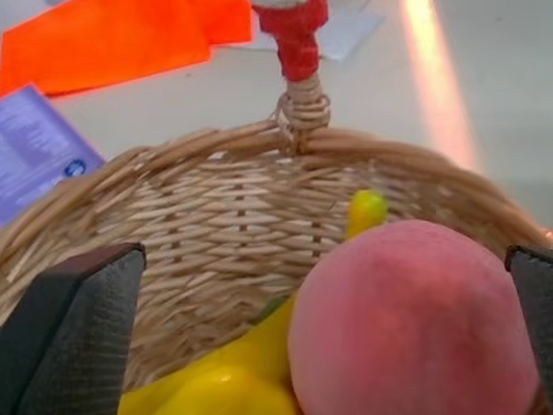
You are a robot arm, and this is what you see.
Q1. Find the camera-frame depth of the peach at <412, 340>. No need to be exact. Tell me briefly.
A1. Close to 135 mm.

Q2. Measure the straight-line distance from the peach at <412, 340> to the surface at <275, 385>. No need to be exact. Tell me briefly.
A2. Close to 57 mm.

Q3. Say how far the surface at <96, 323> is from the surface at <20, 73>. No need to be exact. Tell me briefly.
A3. About 556 mm apart.

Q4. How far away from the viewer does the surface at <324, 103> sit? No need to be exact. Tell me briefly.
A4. Roughly 216 mm from the viewpoint.

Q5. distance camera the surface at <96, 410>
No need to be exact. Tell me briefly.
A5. About 76 mm from the camera.

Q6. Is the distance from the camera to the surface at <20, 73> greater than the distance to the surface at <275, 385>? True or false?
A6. true

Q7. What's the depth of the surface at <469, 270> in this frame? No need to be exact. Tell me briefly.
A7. 140 mm or so.

